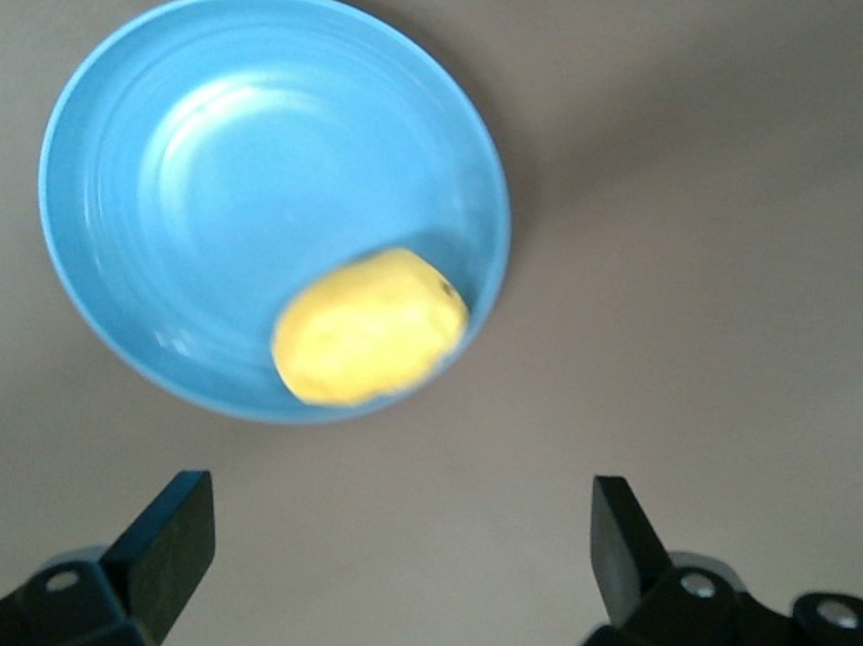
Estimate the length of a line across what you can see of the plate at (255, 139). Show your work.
True size ≈ 19.7 cm
Edges: (40, 205), (507, 205)
Size in pixels = 507 - 40 = 467 px
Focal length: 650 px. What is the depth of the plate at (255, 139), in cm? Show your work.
Depth = focal length · true size / size in pixels = 650 · 19.7 / 467 = 27.4 cm
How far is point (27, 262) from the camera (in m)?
0.309
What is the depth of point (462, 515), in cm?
38.1
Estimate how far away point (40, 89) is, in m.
0.278
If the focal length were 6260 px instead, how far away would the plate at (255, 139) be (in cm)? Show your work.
Depth = focal length · true size / size in pixels = 6260 · 19.7 / 467 = 264.1 cm
